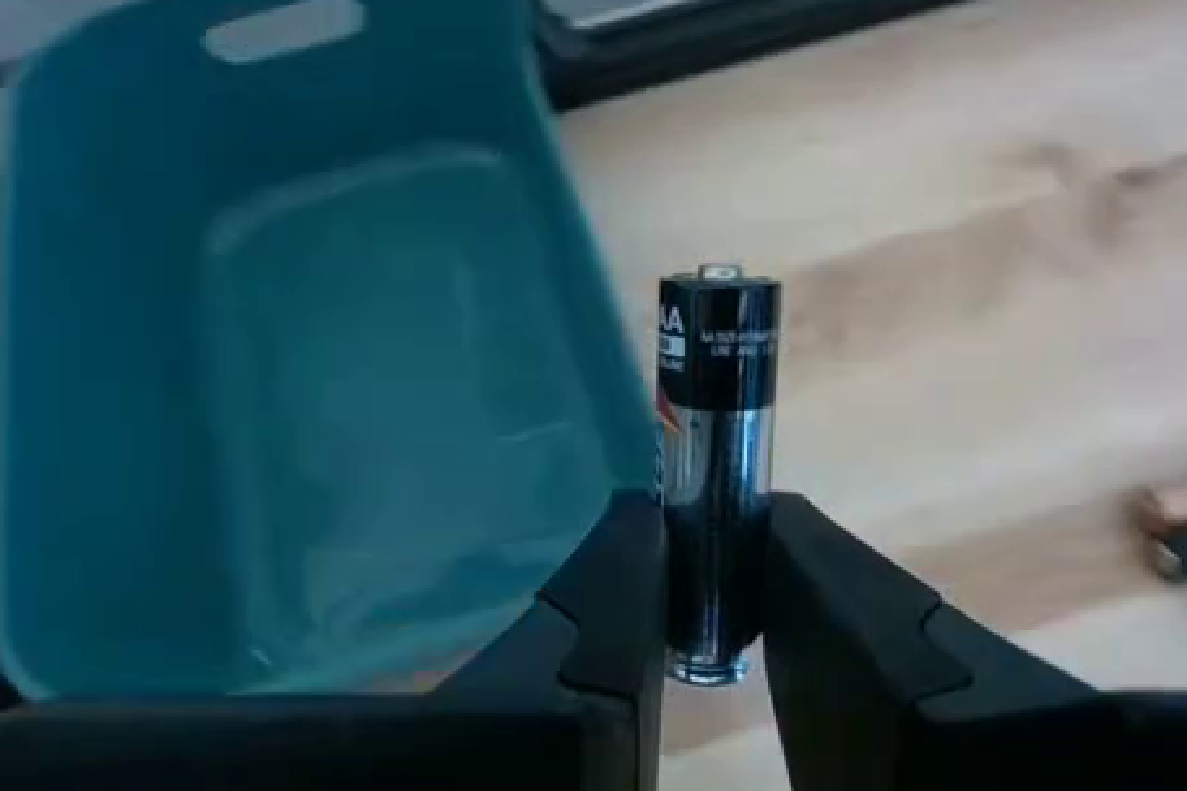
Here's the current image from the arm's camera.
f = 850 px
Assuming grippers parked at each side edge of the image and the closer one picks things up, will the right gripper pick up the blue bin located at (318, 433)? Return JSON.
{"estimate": "no"}
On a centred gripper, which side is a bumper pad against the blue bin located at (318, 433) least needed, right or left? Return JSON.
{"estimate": "right"}
